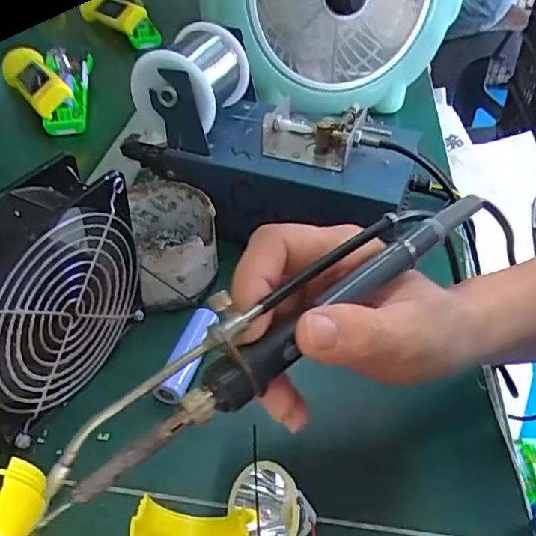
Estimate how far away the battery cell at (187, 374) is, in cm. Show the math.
Edges: (210, 309), (163, 403)
Physical size ≈ 6.6 cm
Apparent size = √((210 - 163)² + (403 - 309)²) = 105 px
Focal length ≈ 540 px
Distance = focal length · physical size / apparent size = 540 · 6.6 / 105 = 33.9 cm
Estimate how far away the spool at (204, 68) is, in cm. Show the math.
Edges: (130, 79), (249, 79)
Physical size ≈ 9.0 cm
Apparent size = 249 - 130 = 119 px
Distance = focal length · physical size / apparent size = 540 · 9.0 / 119 = 40.8 cm
